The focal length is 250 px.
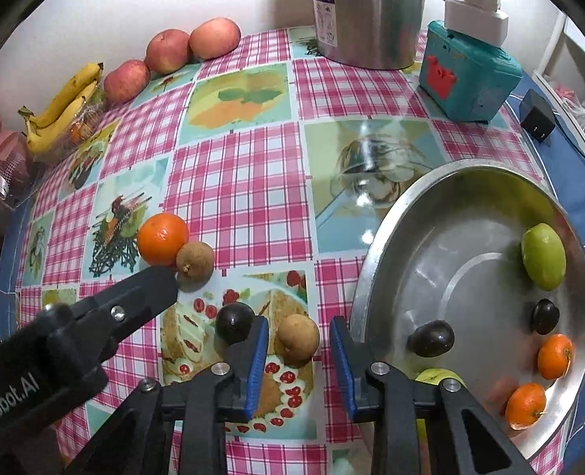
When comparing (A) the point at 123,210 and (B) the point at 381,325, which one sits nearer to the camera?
(B) the point at 381,325

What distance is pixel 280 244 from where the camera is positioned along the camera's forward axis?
16.1 cm

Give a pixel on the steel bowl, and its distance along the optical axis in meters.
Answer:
(381, 241), 0.119 meters

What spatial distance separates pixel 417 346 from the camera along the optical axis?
114mm

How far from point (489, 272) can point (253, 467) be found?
0.218 m

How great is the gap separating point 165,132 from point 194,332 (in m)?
0.205

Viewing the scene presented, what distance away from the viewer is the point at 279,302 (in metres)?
0.149

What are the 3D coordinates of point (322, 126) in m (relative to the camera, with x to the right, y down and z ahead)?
(0.025, -0.094, 0.190)

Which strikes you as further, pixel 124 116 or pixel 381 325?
pixel 124 116

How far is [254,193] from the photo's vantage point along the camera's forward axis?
0.176m

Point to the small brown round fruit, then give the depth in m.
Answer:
(297, 337), 0.122 m

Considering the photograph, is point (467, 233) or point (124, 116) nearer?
point (467, 233)

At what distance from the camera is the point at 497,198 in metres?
0.135

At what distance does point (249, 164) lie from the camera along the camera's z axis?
0.187 metres

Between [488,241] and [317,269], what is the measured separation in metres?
0.131

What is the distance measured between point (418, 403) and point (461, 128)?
9.14 inches

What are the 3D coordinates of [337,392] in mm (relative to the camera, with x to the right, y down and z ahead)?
(28, 94, 124)

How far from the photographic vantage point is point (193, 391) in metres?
0.060

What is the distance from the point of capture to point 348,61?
21.6 cm
